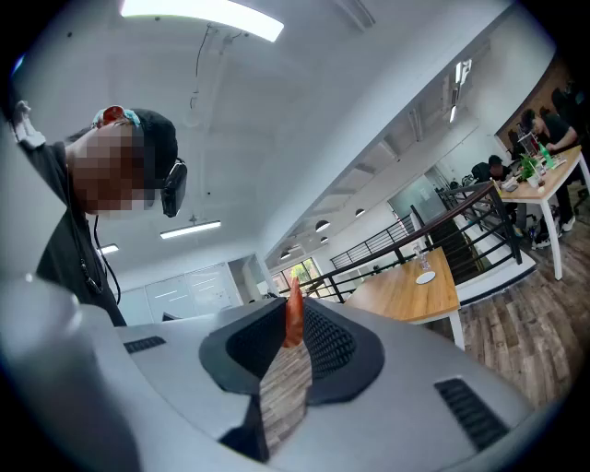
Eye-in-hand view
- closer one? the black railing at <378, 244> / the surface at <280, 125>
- It looks like the surface at <280, 125> is nearer.
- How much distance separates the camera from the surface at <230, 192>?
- 3.16 m or so.
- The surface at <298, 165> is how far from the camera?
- It's 2.38 m away.
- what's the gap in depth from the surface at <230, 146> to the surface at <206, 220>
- Approximately 1.23 m.
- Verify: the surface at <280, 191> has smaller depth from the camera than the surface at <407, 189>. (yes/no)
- yes
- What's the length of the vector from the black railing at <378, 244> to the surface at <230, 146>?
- Best guess: 7.71 m.
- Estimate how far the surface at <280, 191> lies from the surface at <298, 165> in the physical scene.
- Close to 0.73 m.
